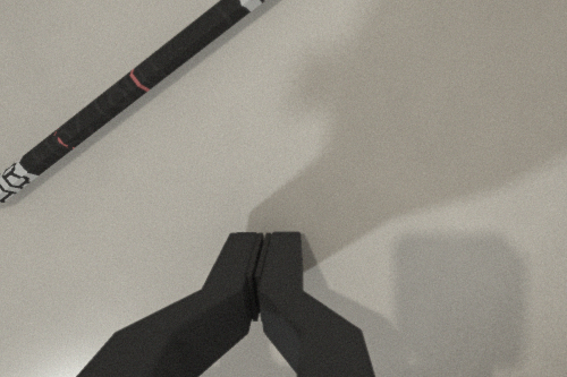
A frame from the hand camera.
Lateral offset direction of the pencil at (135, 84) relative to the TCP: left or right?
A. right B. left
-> B.
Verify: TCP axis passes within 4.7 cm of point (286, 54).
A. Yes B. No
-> B.
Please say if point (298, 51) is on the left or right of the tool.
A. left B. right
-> B.
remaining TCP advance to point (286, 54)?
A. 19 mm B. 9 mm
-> A.
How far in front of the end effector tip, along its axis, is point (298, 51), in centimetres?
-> 1.9 cm
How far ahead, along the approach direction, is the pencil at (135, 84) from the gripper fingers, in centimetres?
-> 1.2 cm
